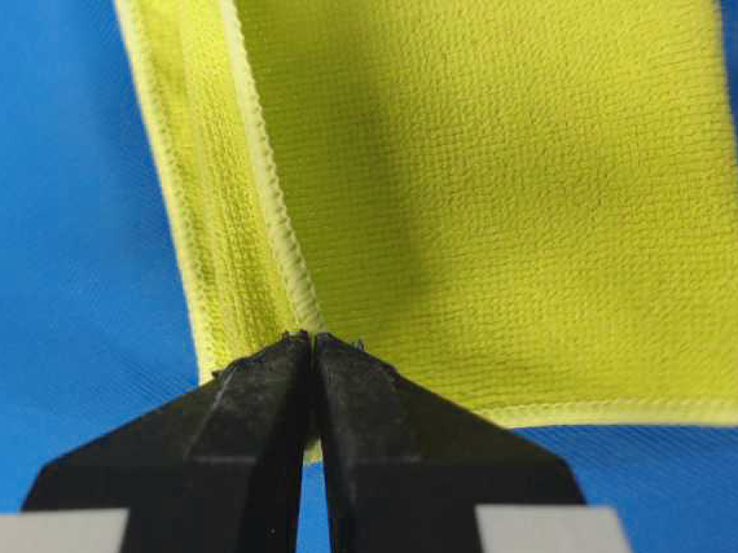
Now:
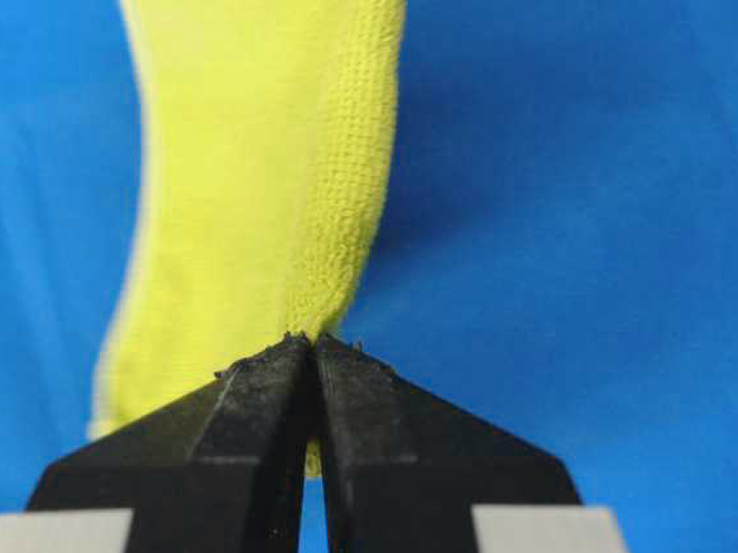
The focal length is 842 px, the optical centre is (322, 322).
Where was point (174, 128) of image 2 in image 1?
out of view
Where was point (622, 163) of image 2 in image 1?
out of view
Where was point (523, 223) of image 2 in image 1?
out of view
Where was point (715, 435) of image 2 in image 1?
out of view
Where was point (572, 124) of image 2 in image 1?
out of view
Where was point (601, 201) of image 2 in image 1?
out of view
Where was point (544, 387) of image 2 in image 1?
out of view
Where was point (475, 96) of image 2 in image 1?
out of view
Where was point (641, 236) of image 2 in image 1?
out of view
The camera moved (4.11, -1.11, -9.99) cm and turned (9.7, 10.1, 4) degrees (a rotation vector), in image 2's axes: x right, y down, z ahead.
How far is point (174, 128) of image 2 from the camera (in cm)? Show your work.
Match in image 1: out of view, so can't triangulate
Depth ≈ 30.3 cm
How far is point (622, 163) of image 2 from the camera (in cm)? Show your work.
Match in image 1: out of view, so can't triangulate
Depth ≈ 30.8 cm
